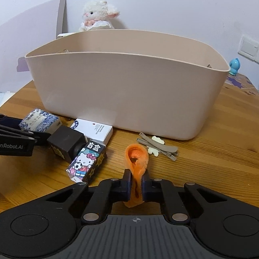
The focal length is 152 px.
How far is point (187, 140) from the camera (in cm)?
21.6
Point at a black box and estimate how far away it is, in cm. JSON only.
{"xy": [67, 141], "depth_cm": 16.4}
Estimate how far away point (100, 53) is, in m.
0.125
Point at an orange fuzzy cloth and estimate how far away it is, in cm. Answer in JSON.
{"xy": [137, 156], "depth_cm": 14.7}
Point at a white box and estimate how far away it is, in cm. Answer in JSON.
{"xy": [95, 129], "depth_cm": 20.1}
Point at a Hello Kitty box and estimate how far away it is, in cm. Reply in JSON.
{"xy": [85, 163], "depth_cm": 15.5}
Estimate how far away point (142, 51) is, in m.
0.292
